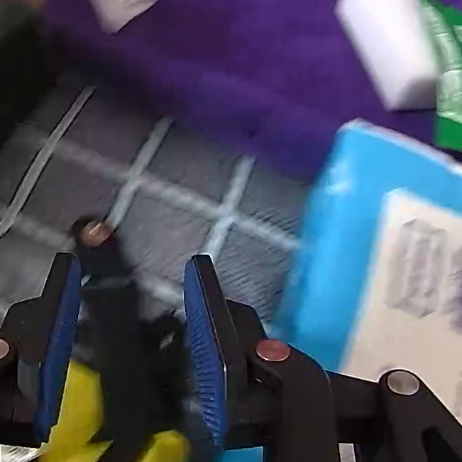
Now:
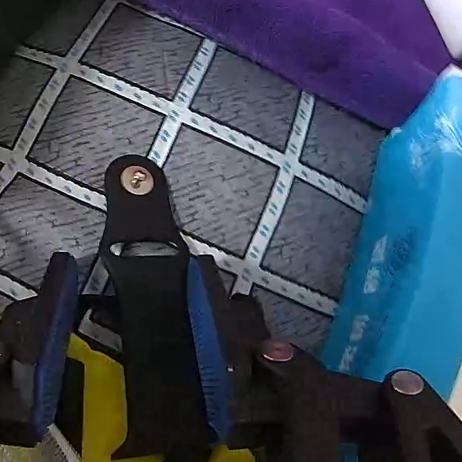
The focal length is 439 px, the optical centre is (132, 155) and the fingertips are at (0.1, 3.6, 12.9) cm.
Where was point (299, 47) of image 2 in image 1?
[226, 122]
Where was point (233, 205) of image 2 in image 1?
[176, 248]
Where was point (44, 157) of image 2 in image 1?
[33, 212]
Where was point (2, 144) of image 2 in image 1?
[2, 201]
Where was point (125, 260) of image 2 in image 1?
[94, 288]
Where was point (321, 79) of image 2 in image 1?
[252, 143]
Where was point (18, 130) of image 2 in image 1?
[14, 191]
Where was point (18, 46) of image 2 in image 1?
[17, 124]
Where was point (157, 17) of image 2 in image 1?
[125, 99]
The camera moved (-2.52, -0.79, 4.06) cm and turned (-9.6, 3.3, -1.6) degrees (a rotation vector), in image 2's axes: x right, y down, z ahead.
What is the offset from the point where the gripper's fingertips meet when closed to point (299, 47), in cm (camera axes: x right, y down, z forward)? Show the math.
In image 1: (226, 122)
Lens distortion: too large to triangulate
Estimated depth ≈ 13.7 cm
Right of the camera ≈ 5.6 cm
Down from the camera ≈ -3.6 cm
From the fingertips = (right, down, depth) − fingertips = (5.6, -3.6, 13.7) − (0.1, 3.6, 12.9) = (5.5, -7.2, 0.8) cm
Would the fingertips close on that exact spot? no
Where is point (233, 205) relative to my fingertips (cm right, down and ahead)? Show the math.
In image 1: (176, 248)
Lens distortion: small
Without the rotation = (176, 248) rotated by (9.6, -3.3, 1.6) degrees = (148, 174)
Shift in x = 148 − 233 = -85 px
Pixels from centre = 148 − 132 = 16 px
Depth = (focal length × move right − pixels from centre × move ahead) ÷ shift = (439 × (-2.52) − 16 × 4.06) ÷ (-85) = (-1106.28 − 64.96) ÷ (-85) = -1171.24 ÷ (-85) = 13.8 cm
Right of the camera = (x − centre x) × depth ÷ focal length = (233 − 132) × 13.8 ÷ 439 = 3.2 cm
Down from the camera = (y − centre y) × depth ÷ focal length = (205 − 155) × 13.8 ÷ 439 = 1.6 cm
From the fingertips = (right, down, depth) − fingertips = (3.2, 1.6, 13.8) − (0.1, 3.6, 12.9) = (3.1, -2.0, 0.9) cm
Would the fingertips close on that exact spot? maybe
